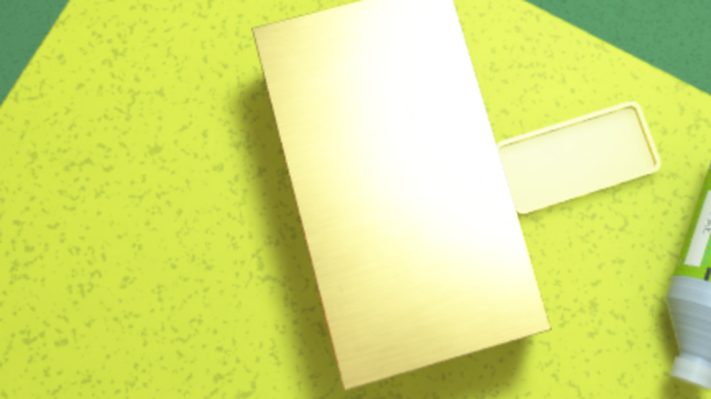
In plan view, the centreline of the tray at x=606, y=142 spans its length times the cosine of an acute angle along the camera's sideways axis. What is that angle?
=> 17°
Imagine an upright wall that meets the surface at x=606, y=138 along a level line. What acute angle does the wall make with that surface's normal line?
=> 0°
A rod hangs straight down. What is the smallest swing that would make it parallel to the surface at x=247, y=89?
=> 90°
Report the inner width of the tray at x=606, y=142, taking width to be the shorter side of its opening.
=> 0.050 m
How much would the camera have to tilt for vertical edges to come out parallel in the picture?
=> 81°
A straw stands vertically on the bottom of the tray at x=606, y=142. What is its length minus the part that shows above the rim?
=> 0.008 m
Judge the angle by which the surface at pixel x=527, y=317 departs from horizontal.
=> 0°
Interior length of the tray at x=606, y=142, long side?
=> 0.109 m
